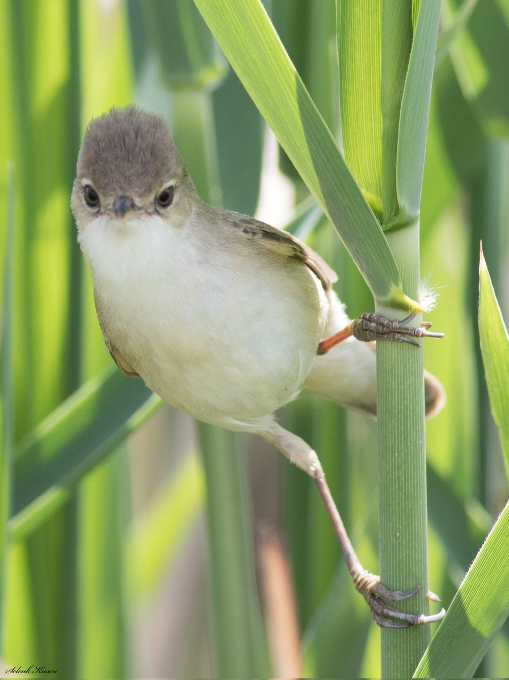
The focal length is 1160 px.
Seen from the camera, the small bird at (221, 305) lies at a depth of 7.3 inches.
